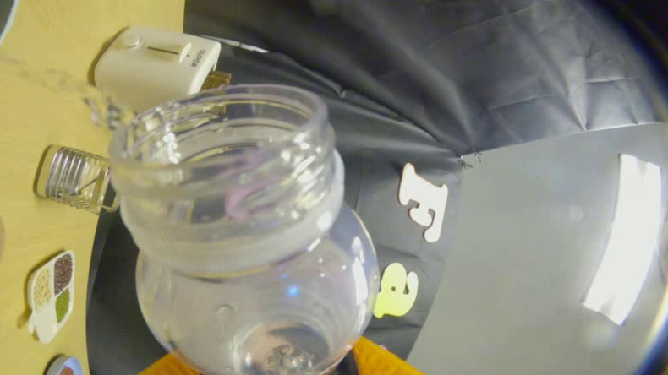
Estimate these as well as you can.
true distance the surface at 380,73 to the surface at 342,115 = 26cm.
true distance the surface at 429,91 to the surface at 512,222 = 91cm.
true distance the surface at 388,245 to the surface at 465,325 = 81cm.
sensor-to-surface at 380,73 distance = 100cm.
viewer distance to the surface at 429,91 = 106cm.
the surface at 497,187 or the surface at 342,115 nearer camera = The surface at 342,115.
